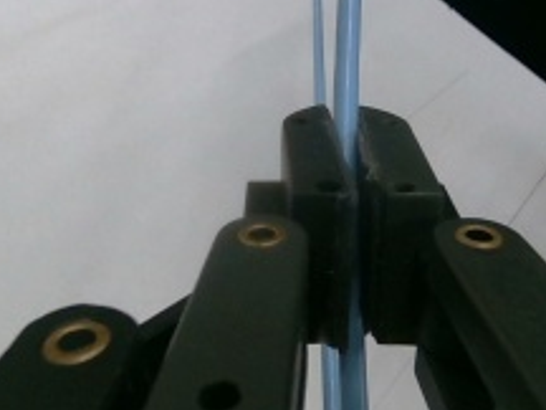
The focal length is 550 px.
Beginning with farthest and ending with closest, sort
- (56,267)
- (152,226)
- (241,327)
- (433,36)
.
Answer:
(433,36), (152,226), (56,267), (241,327)

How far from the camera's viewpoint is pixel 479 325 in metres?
0.064

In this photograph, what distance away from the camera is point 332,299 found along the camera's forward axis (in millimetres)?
90

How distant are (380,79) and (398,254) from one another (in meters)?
0.310

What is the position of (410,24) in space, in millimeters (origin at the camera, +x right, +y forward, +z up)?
(109, 428, 143)

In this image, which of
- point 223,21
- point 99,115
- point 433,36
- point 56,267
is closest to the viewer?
point 56,267

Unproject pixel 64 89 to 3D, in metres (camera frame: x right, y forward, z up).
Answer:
(-0.108, 0.290, 0.060)

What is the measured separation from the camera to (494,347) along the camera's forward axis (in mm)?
60

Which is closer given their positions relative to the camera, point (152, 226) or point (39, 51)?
point (152, 226)

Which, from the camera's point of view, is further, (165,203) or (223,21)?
(223,21)

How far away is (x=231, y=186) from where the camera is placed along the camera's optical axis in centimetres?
28.9

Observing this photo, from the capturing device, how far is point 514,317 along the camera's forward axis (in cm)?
6.2

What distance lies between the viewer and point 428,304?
0.276ft

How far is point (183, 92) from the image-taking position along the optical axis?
315 millimetres

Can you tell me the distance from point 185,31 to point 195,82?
0.043 metres

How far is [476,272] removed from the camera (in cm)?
7.1

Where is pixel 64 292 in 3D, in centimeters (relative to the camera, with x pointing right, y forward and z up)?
(-8.6, 23.3, -3.6)

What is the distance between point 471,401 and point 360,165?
1.77 inches

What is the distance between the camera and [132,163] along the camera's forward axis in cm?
27.8

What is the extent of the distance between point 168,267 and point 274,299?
0.193 m

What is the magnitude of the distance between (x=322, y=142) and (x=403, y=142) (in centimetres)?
1.5

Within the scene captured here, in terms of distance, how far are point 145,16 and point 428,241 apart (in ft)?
0.989

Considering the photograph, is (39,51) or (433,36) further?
(433,36)
